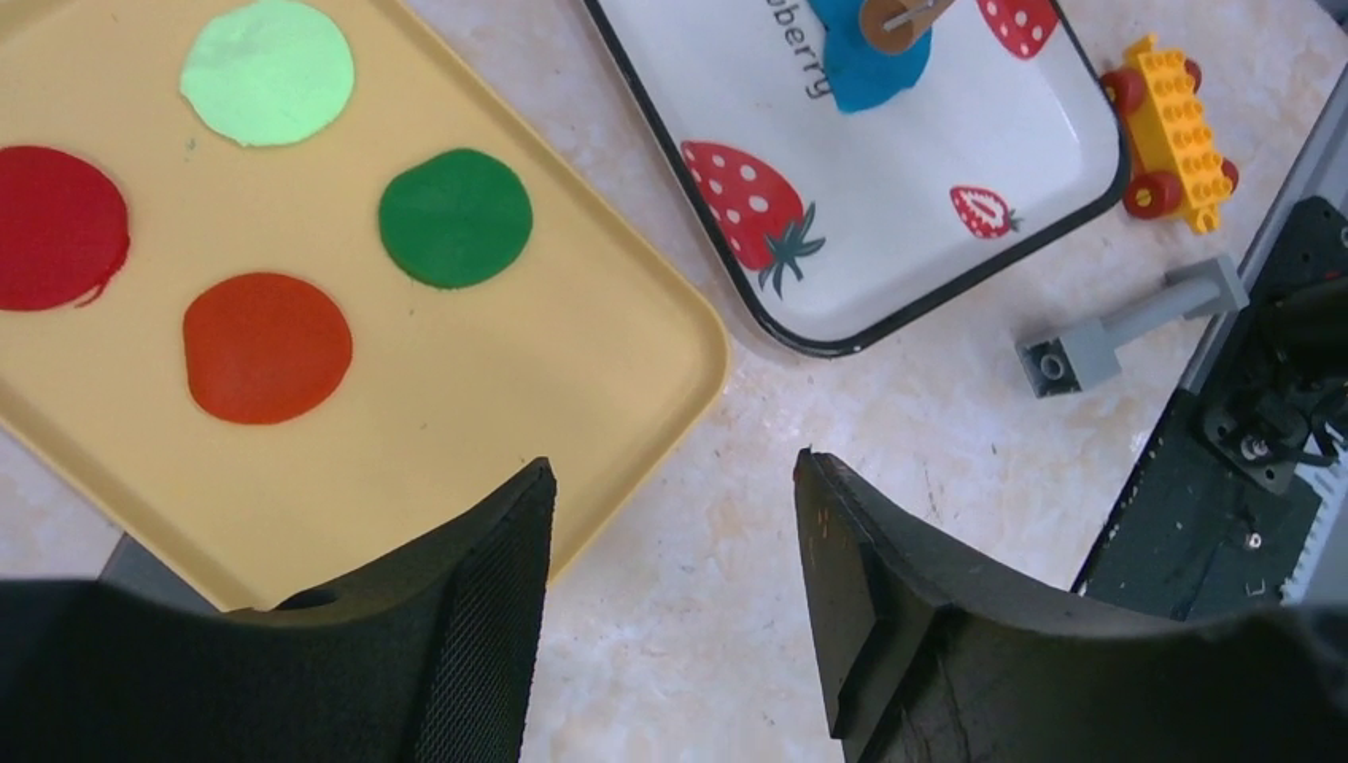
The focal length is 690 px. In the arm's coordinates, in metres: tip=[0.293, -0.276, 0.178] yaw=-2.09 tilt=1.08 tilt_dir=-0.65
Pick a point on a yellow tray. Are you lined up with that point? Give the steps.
Yellow tray: at (558, 361)
Spot straight below the gripper: (598, 494)
Gap right in the image ≈ -0.019 m
Gap up in the image ≈ 0.058 m
Image right, in the arm's axes = (cos(yaw), sin(yaw)) = (cos(-2.09), sin(-2.09)) = (-0.496, -0.868)
Image up, in the arm's axes = (-sin(yaw), cos(yaw)) = (0.868, -0.496)
Move = gap right · image right + gap up · image up = -0.019 · (-0.496, -0.868) + 0.058 · (0.868, -0.496) = (0.060, -0.012) m
New position = tip + move = (0.293, -0.276) + (0.060, -0.012) = (0.353, -0.288) m
Distance to move = √(0.060² + (-0.012)²) = 0.061 m
Lined up (within 0.02 m)? 0.061 ≥ 0.02, so no
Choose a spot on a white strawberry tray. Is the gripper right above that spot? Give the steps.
White strawberry tray: at (868, 207)
Spot straight below the gripper: (598, 494)
Gap right in the image ≈ 0.137 m
Gap up in the image ≈ 0.150 m
Image right, in the arm's axes = (cos(yaw), sin(yaw)) = (cos(-2.09), sin(-2.09)) = (-0.496, -0.868)
Image up, in the arm's axes = (-sin(yaw), cos(yaw)) = (0.868, -0.496)
Move = gap right · image right + gap up · image up = 0.137 · (-0.496, -0.868) + 0.150 · (0.868, -0.496) = (0.062, -0.193) m
New position = tip + move = (0.293, -0.276) + (0.062, -0.193) = (0.355, -0.469) m
Distance to move = √(0.062² + (-0.193)²) = 0.203 m
Lined up (within 0.02 m)? 0.203 ≥ 0.02, so no
